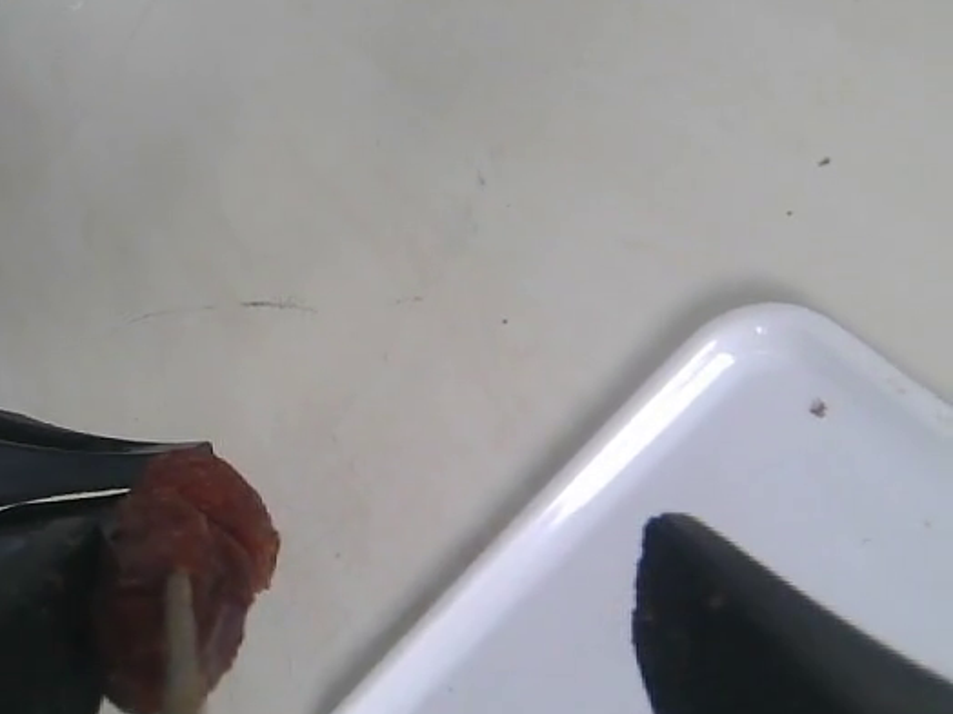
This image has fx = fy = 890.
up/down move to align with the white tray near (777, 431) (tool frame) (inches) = 2.1 down
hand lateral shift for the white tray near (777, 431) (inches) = 4.9 to the right
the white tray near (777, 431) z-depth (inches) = 10.9
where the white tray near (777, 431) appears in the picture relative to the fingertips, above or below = above
